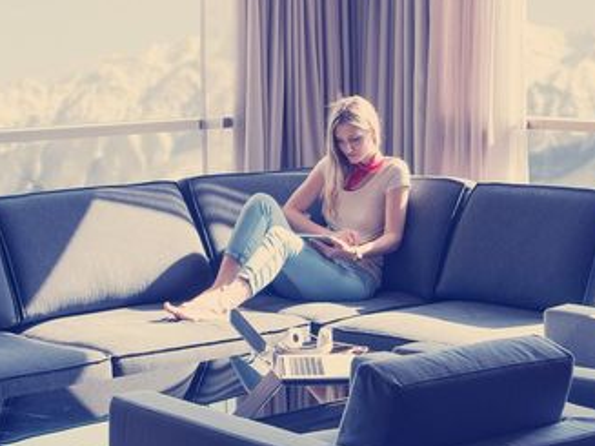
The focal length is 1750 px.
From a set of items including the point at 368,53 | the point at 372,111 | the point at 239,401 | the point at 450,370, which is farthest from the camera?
the point at 368,53

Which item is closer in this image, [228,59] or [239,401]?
[239,401]

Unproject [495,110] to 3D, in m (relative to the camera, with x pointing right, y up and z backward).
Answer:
(0.76, 0.43, -6.70)

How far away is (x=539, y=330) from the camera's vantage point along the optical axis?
5.22m

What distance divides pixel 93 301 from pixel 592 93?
5.01 meters

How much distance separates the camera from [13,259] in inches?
215

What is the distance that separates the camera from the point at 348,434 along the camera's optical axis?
3164 mm

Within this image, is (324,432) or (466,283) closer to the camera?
(324,432)

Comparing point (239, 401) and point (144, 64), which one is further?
point (144, 64)

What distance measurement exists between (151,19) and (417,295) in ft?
12.7

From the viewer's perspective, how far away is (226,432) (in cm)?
331

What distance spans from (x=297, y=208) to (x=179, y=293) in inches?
21.8

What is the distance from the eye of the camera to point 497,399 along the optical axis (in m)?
3.19

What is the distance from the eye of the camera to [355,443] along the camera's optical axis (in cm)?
315

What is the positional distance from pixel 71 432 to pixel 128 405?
58 centimetres

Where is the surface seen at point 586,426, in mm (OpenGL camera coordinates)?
(549, -388, -3311)

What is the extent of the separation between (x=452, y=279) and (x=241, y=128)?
5.15 ft

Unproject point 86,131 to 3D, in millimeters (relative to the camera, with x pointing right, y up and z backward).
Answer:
(-775, 335, -6521)

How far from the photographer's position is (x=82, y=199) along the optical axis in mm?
5673

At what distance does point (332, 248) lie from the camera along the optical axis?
5871mm

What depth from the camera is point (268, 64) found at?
22.9 feet

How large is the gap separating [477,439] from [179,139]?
7459 millimetres

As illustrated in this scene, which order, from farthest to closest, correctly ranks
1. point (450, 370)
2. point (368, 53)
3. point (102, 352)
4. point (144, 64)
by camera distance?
1. point (144, 64)
2. point (368, 53)
3. point (102, 352)
4. point (450, 370)
